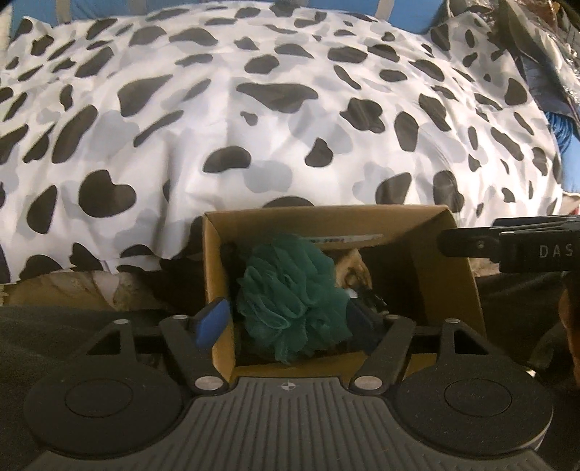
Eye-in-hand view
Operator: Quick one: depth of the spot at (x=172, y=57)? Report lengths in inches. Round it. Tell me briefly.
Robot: The spot at (x=172, y=57) sits 13 in from the camera.
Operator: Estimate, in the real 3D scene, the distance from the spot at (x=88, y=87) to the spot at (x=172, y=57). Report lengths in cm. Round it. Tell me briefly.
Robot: The spot at (x=172, y=57) lies at a distance from the spot at (x=88, y=87) of about 15 cm.
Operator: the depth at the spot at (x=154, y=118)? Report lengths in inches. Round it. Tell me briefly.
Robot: The spot at (x=154, y=118) has a depth from the camera of 10 in.
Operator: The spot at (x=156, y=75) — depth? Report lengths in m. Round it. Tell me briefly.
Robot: The spot at (x=156, y=75) sits 0.30 m from the camera.
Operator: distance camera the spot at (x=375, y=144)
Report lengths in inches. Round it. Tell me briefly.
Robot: The spot at (x=375, y=144) lies at roughly 12 in from the camera.
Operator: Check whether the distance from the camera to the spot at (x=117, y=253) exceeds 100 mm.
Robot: Yep
